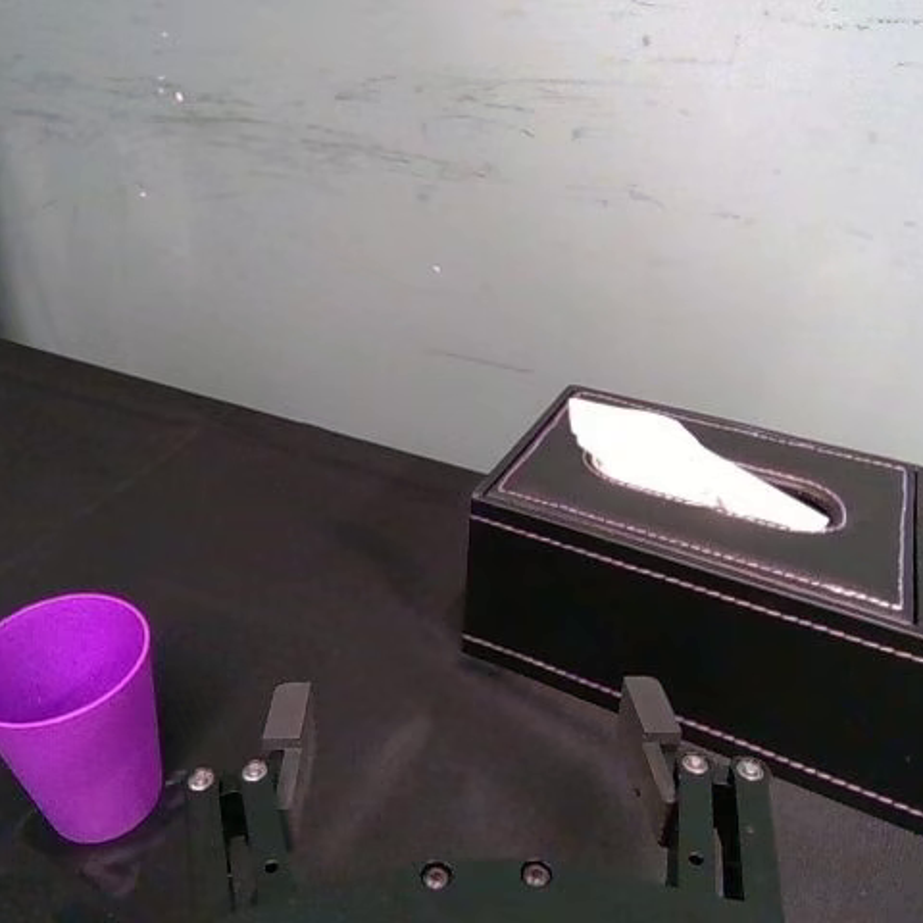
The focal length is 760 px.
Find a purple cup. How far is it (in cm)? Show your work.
Pixel: (54, 683)
Opposite edges: (15, 612), (157, 799)
Size in the image = sqrt((157 - 15)**2 + (799 - 612)**2) = 235 px
True size ~ 9.3 cm
Depth = focal length * true size / size in the image = 760 * 9.3 / 235 = 30.1 cm
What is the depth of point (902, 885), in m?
0.281
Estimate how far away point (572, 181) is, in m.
0.654
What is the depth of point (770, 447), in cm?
36.4
